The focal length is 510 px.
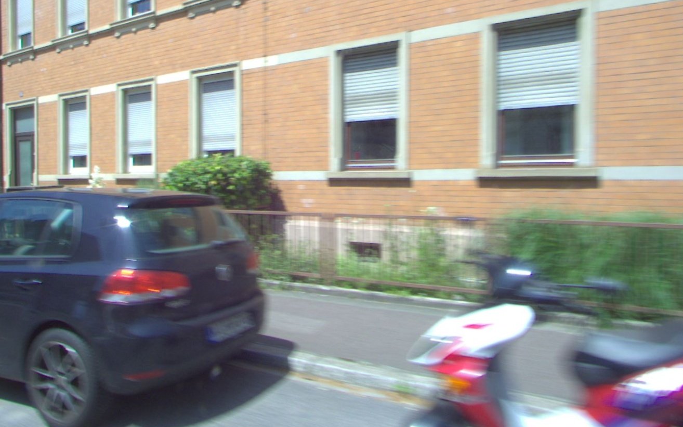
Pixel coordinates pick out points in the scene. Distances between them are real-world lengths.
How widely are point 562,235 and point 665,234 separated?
2.91 feet

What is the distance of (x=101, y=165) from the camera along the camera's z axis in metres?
11.4

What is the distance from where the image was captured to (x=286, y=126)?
8804 mm

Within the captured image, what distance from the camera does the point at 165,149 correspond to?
1030 cm

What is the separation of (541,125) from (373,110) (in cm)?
515

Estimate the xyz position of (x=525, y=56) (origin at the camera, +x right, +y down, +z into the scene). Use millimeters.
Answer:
(2436, -2016, 6996)

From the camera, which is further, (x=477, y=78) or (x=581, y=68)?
(x=477, y=78)

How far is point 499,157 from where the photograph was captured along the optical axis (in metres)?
7.23

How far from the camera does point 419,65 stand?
24.8 feet

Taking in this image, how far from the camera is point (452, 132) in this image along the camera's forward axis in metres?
7.37

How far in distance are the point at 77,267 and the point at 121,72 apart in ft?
30.1

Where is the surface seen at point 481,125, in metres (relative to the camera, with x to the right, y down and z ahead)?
(1.89, -1.16, 7.16)

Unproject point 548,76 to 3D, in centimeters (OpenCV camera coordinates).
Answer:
(268, -172, 688)

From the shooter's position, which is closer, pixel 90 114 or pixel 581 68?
pixel 581 68

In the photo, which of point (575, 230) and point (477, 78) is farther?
point (477, 78)

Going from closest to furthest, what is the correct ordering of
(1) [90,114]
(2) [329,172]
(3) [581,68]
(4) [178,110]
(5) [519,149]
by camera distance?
(3) [581,68]
(5) [519,149]
(2) [329,172]
(4) [178,110]
(1) [90,114]

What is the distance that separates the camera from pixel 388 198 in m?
6.62

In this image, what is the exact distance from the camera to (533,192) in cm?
692

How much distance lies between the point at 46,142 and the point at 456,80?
10.7 meters

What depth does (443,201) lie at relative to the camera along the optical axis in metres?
7.50

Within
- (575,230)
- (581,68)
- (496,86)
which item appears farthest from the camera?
(496,86)

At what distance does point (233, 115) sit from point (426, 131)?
3.93m

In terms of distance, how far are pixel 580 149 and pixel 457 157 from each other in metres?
1.52
